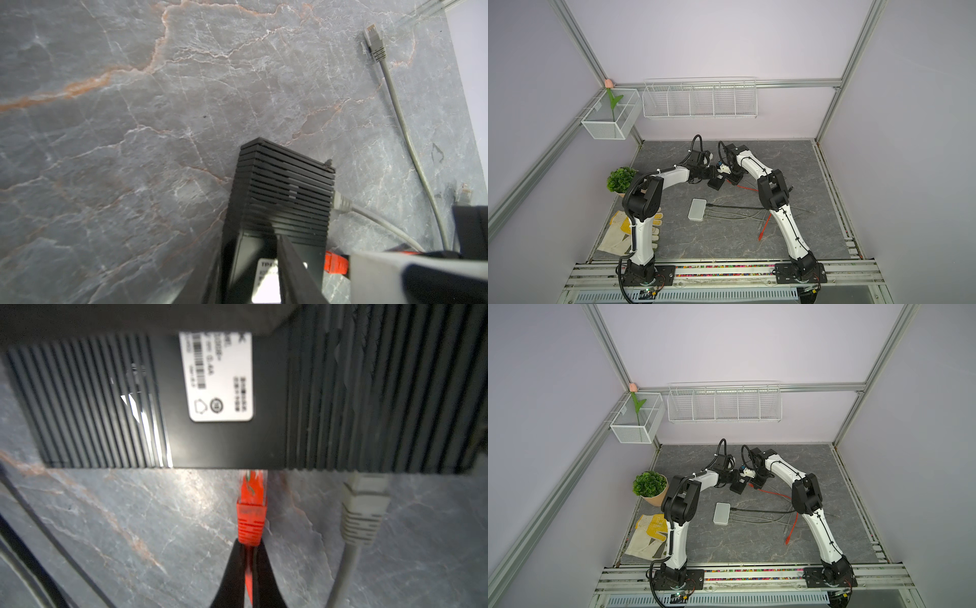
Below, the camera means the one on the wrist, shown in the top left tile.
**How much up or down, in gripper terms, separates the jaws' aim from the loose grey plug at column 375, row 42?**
Viewed through the wrist-mounted camera, the loose grey plug at column 375, row 42 is displaced vertically from the gripper's boresight by 0.104 m up.

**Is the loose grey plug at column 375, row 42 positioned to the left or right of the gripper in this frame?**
Horizontally, the loose grey plug at column 375, row 42 is offset from the gripper to the right.

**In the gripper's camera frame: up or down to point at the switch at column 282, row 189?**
Going by the hand-eye camera, the hand must shift toward the switch at column 282, row 189 up.

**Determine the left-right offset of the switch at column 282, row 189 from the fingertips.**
In the left-right direction, the switch at column 282, row 189 is displaced from the claw by 0.022 m right.

